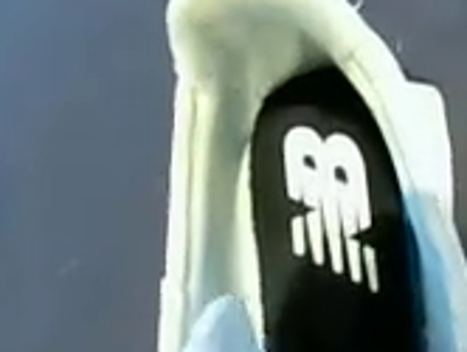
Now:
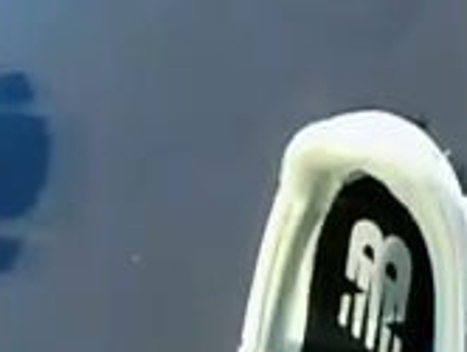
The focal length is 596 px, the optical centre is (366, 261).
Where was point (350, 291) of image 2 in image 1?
[299, 213]
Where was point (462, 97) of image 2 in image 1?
[376, 4]
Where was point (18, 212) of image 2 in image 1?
out of view
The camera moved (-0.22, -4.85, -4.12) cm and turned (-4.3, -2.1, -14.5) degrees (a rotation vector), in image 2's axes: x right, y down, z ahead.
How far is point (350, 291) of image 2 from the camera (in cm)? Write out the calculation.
Same point in image 1: (299, 213)
Lens distortion: small
Without the rotation = (299, 213) rotated by (4.3, 2.1, 14.5) degrees = (340, 156)
Shift in y = 156 − 291 = -135 px
Pixels from centre = 156 − 261 = -105 px
Depth = (focal length × move down − pixels from centre × move ahead) ÷ shift = (596 × (-4.85) − (-105) × (-4.12)) ÷ (-135) = (-2890.6 − 432.6) ÷ (-135) = -3323.2 ÷ (-135) = 24.6 cm
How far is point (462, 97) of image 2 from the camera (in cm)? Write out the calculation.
Same point in image 1: (376, 4)
Lens distortion: too large to triangulate
Estimated depth ≈ 28.7 cm
